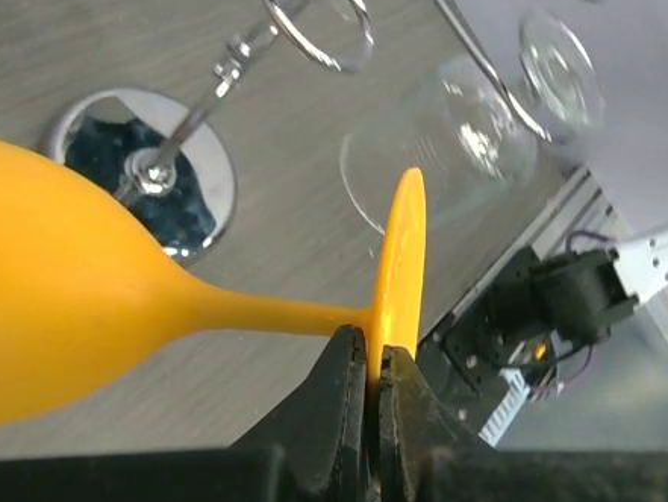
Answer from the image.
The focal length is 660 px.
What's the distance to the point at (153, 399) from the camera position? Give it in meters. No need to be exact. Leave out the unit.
0.48
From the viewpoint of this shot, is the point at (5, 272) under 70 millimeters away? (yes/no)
No
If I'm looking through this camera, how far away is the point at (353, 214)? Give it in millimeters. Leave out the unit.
638
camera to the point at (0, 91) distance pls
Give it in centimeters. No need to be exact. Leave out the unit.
49
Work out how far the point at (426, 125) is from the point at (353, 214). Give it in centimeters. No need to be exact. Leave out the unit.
35
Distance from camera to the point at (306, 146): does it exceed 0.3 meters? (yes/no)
Yes
